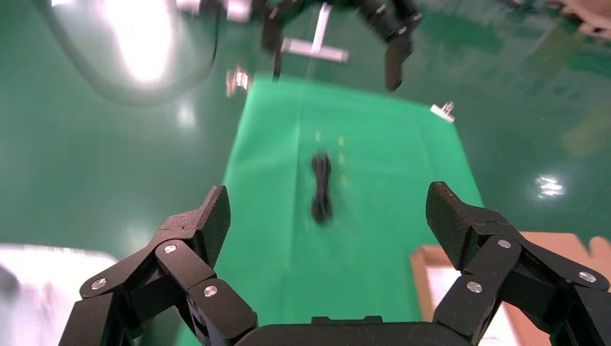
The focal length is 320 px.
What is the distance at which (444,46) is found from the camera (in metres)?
1.248

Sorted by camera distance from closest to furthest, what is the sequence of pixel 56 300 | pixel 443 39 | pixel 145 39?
pixel 56 300 → pixel 145 39 → pixel 443 39

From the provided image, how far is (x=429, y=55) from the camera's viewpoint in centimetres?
117.2

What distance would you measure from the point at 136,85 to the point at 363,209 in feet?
2.021

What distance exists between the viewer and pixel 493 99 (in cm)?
105.9

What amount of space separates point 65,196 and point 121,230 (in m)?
0.126

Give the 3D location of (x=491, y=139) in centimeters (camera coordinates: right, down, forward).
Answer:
(53.6, -10.8, 91.2)

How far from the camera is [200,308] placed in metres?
0.076

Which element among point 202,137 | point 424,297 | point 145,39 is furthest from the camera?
point 145,39

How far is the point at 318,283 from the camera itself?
54.3 cm

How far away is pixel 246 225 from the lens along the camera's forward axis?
58.4 centimetres

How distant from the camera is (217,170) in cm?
65.1

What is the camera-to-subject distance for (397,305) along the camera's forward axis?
0.545m

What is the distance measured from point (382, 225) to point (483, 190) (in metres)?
0.317

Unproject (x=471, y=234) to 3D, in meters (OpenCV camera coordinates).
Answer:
(0.059, 0.021, 0.112)

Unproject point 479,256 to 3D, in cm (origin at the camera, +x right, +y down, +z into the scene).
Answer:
(5.1, 2.4, 9.3)

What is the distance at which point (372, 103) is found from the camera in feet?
2.965

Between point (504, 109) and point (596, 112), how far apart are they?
0.439 meters

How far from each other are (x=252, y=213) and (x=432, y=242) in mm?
371

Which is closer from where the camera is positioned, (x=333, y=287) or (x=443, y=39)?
(x=333, y=287)

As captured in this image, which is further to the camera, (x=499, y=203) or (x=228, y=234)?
(x=499, y=203)

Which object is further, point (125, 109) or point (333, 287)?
point (125, 109)

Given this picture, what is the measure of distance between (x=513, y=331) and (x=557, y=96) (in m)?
1.027
